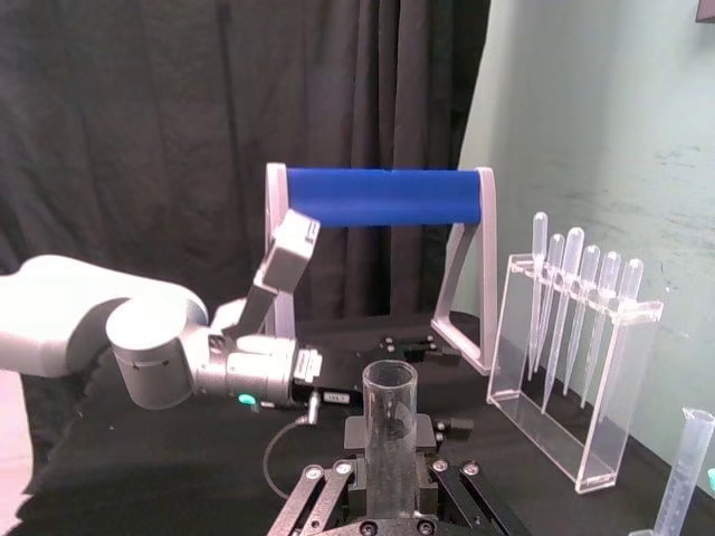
the tube at [388, 380] depth estimate - 15.0 cm
the blue padded bar depth estimate - 52.5 cm
the blue padded bar measured width - 6.7 cm
